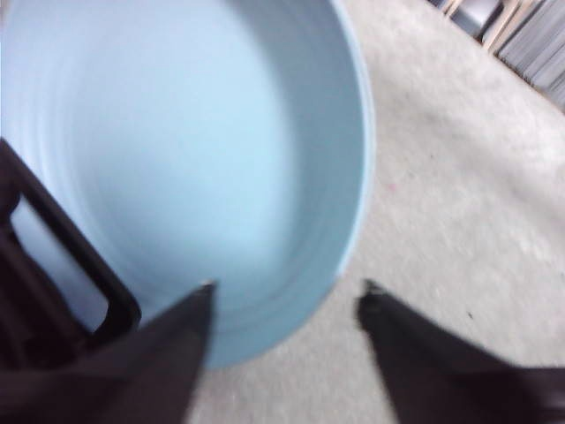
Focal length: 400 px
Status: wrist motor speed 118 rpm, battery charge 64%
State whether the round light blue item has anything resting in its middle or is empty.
Its middle is empty.
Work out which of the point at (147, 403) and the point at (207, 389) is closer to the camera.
point at (147, 403)
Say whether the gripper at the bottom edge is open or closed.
It is open.
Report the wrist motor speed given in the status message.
The wrist motor speed is 118 rpm.
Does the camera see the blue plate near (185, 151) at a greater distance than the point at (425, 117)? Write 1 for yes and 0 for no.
0
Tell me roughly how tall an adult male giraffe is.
About 5 to 5.5 metres
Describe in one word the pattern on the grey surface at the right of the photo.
Speckled
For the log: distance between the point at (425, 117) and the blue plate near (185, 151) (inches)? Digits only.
14.8
